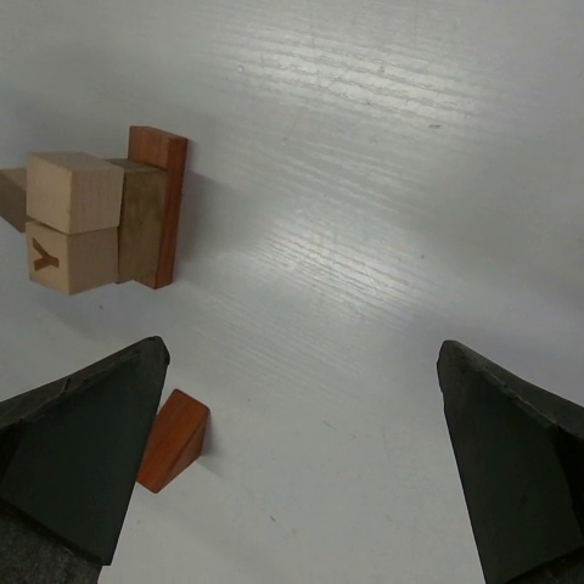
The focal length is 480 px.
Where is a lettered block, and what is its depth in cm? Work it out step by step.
Pixel: (9, 206)
Endpoints: (9, 169), (9, 223)
Size in the image = 223 − 169 = 54 px
Real size ≈ 3.4 cm
Distance from the camera = focal length × real size ÷ size in the image = 480 × 3.4 ÷ 54 = 30.2 cm
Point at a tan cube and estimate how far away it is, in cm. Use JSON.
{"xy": [73, 187], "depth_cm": 20.8}
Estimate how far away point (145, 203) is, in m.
0.250
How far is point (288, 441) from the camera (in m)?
0.286
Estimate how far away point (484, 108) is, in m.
0.193
